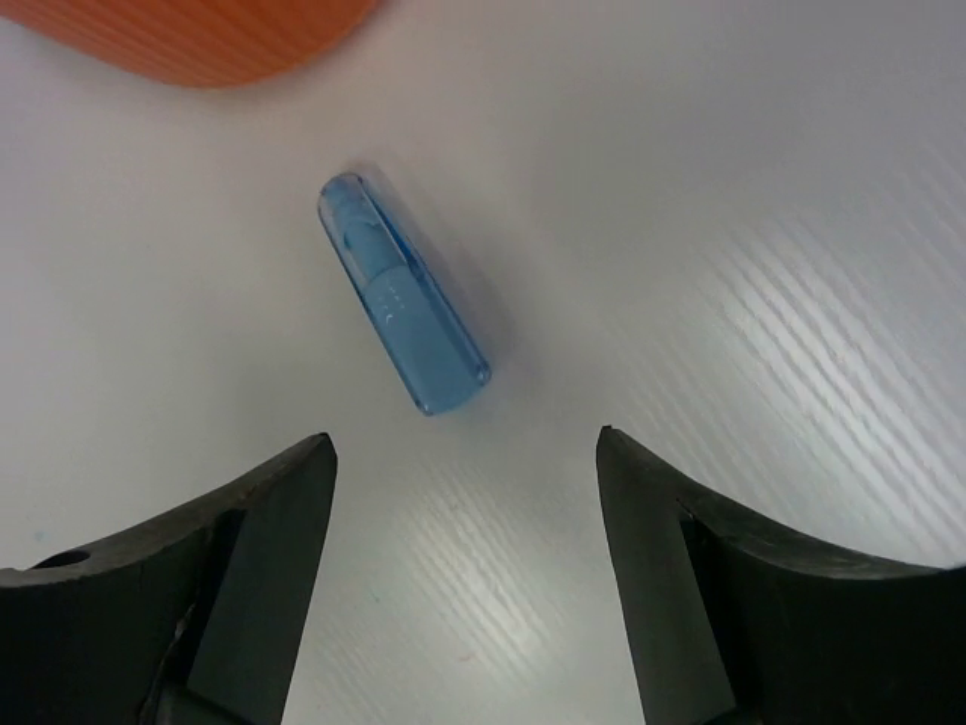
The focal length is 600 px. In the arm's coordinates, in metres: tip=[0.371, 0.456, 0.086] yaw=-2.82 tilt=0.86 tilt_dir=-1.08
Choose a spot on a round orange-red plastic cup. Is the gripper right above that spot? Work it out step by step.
Round orange-red plastic cup: pixel (206, 44)
Where the gripper would land: (499, 419)
Error right in the picture ≈ -0.067 m
Error up in the picture ≈ 0.103 m
Picture right, in the arm's axes = (cos(yaw), sin(yaw)) = (cos(-2.82), sin(-2.82)) = (-0.949, -0.316)
Picture up, in the arm's axes = (-sin(yaw), cos(yaw)) = (0.316, -0.949)
Move = error right · picture right + error up · picture up = -0.067 · (-0.949, -0.316) + 0.103 · (0.316, -0.949) = (0.096, -0.077) m
Goal = tip + move = (0.371, 0.456) + (0.096, -0.077) = (0.467, 0.379) m
Distance to move = √(0.096² + (-0.077)²) = 0.123 m
Lined up (within 0.02 m)? 0.123 ≥ 0.02, so no
